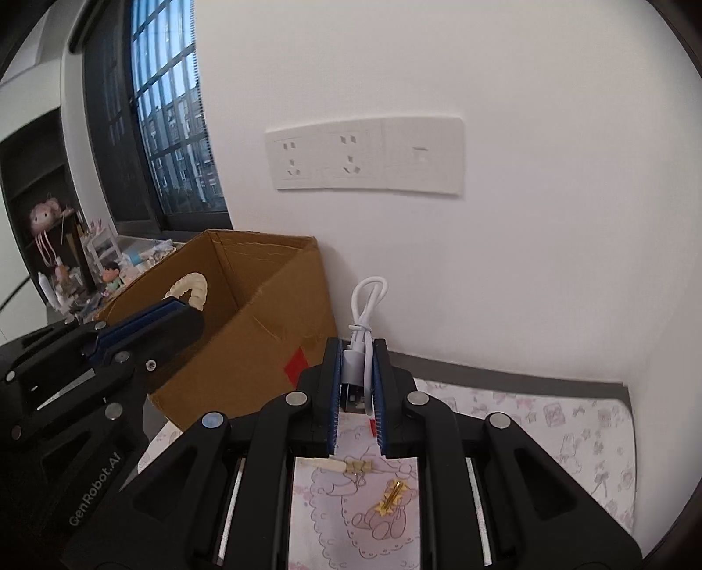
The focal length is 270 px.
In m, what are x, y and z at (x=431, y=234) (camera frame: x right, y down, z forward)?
(0.096, -0.052, 0.319)

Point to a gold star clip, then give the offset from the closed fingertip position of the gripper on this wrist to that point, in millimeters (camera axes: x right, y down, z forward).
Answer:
(392, 498), offset (48, 241, 123)

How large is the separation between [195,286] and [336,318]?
351mm

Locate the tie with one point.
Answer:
(191, 287)

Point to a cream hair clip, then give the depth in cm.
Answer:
(342, 466), 29.7 cm

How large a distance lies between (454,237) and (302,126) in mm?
234

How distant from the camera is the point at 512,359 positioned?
37.3 cm

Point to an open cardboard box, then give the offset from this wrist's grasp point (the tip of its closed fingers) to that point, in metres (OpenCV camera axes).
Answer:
(263,316), offset (-0.098, 0.006, 0.151)

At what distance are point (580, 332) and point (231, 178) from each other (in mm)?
602

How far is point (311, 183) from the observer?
0.341 m

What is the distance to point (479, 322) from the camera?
36.1 centimetres

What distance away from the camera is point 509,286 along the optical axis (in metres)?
0.311

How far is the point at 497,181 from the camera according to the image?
9.78 inches

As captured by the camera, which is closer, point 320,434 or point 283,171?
point 320,434

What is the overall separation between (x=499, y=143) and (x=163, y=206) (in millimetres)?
1119

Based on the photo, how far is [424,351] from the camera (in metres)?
0.444

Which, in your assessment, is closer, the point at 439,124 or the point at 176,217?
the point at 439,124

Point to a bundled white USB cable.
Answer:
(367, 307)

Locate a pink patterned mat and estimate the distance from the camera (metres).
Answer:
[549, 421], 0.290 metres

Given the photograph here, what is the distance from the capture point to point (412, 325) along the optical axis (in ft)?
1.374

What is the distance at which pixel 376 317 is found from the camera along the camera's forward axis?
17.36 inches

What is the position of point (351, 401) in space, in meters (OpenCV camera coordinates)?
(-0.001, 0.054, 0.108)

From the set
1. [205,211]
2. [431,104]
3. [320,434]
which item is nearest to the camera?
[320,434]
